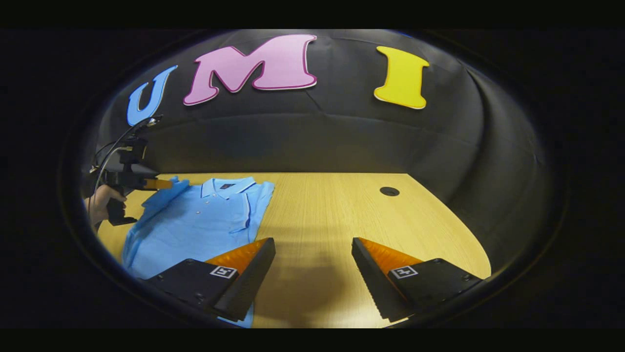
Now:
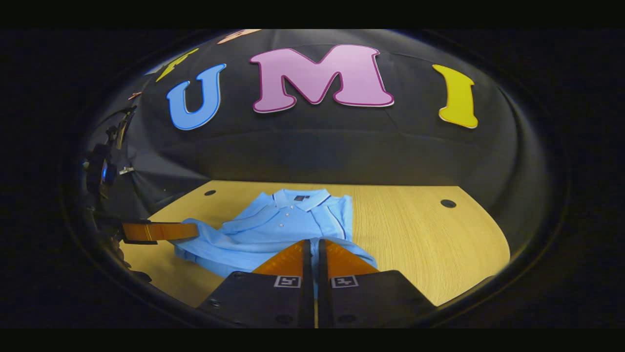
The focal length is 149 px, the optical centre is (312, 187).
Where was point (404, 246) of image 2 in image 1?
[320, 240]
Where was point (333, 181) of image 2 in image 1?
[263, 169]
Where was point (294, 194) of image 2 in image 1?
[222, 183]
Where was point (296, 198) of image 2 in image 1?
[222, 187]
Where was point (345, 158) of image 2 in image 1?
[267, 144]
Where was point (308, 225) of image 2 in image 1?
[223, 212]
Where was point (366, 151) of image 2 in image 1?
[287, 135]
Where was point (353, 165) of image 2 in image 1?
[276, 151]
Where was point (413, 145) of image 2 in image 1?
[345, 125]
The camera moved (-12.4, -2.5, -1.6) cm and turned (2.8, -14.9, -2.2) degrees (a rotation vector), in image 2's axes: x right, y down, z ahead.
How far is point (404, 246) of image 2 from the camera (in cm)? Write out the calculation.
Match in image 1: (320, 240)
Lens distortion: too large to triangulate
Depth by eye ≈ 23.7 cm
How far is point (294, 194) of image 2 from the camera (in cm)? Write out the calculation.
Match in image 1: (222, 183)
Lens distortion: too large to triangulate
Depth by eye ≈ 47.9 cm
